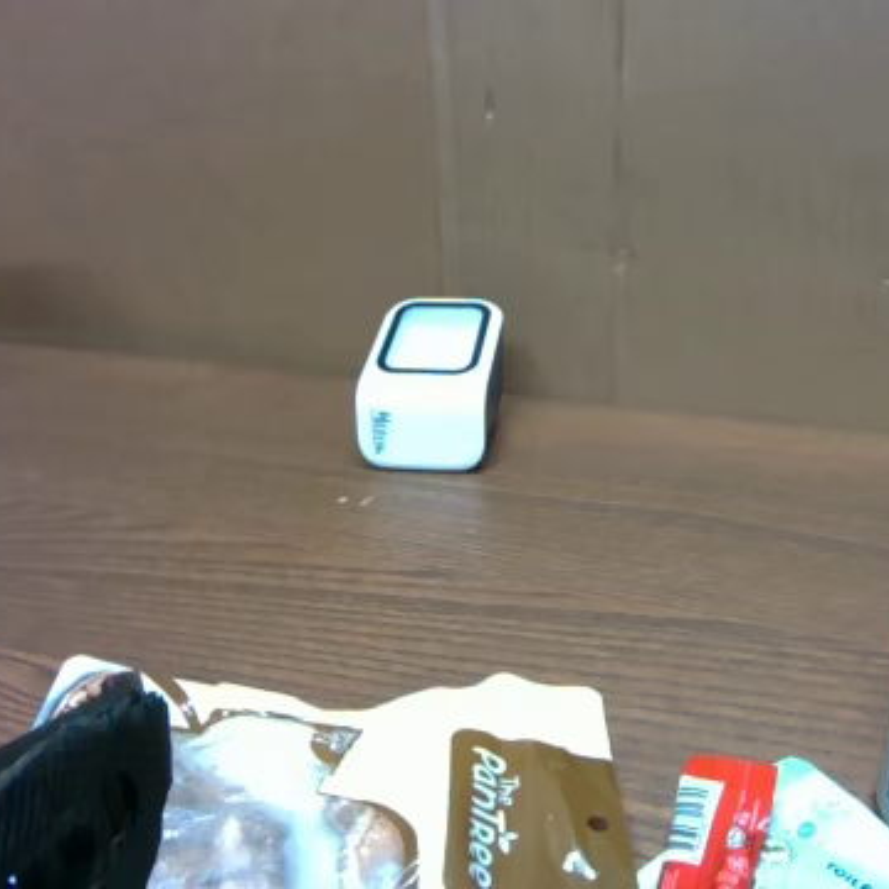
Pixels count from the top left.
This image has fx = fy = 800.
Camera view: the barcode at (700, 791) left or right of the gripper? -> right
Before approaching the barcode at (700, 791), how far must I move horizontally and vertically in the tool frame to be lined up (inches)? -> right 1.9in, down 5.9in
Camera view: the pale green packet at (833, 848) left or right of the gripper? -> right
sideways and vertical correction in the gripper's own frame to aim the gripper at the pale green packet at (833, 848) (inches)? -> right 3.5in, down 5.9in
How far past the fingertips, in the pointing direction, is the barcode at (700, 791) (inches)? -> 5.0in
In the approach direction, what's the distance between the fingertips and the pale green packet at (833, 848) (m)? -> 0.104m
